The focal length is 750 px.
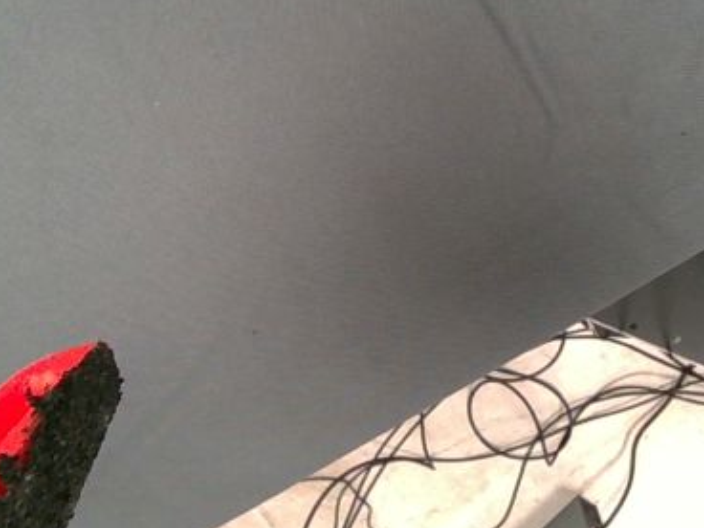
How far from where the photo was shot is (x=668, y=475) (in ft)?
4.565

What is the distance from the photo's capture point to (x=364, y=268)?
255 millimetres

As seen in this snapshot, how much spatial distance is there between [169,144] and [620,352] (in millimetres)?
1184

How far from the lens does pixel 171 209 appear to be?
0.817 feet

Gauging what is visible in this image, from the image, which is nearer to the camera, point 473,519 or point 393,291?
point 393,291

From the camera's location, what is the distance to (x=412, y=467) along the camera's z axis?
4.631ft

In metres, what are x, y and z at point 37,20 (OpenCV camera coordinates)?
(-0.093, -0.073, 0.225)

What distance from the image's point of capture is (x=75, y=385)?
0.292 feet

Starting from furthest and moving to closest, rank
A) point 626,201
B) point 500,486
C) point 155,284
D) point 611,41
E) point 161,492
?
point 500,486, point 161,492, point 155,284, point 626,201, point 611,41

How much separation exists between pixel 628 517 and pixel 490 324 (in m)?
1.358

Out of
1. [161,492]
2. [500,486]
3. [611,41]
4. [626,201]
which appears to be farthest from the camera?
[500,486]

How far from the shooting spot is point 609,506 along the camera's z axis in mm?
1428

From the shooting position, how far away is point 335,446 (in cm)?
28.6

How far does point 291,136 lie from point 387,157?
0.102 feet

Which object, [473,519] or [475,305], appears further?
[473,519]

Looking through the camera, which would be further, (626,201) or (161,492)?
(161,492)

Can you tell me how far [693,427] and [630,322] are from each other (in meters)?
0.566

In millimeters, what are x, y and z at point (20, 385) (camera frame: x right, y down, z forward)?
(-36, 13, 85)

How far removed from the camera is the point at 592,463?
138.7cm

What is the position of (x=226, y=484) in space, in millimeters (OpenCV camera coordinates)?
(-47, 84, 295)

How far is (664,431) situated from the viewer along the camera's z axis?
1.348 meters

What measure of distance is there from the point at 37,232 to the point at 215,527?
13.3 cm

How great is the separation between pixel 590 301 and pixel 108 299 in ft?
0.545
